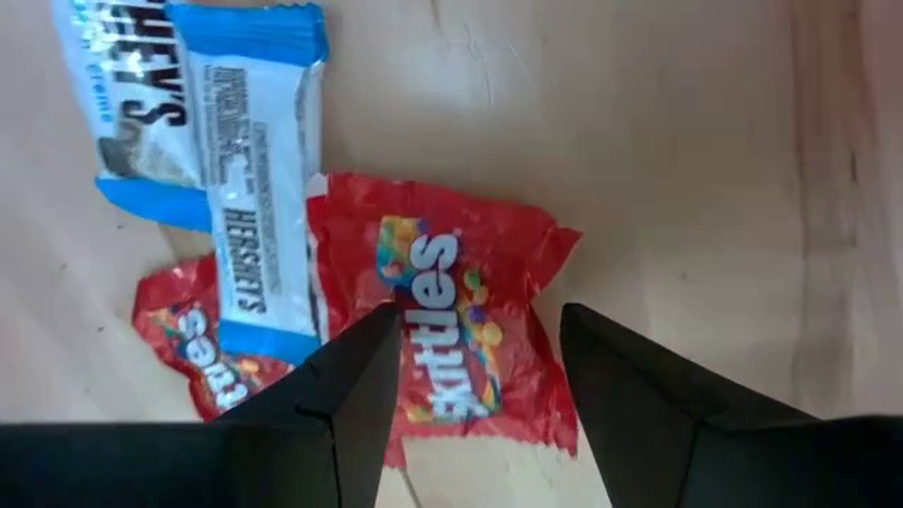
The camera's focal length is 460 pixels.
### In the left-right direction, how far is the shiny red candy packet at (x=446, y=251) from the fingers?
Left: 1.1 centimetres.

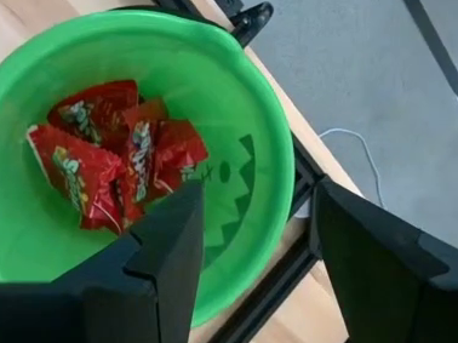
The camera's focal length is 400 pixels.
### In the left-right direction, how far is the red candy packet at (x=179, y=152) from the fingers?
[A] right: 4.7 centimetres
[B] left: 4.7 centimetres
B

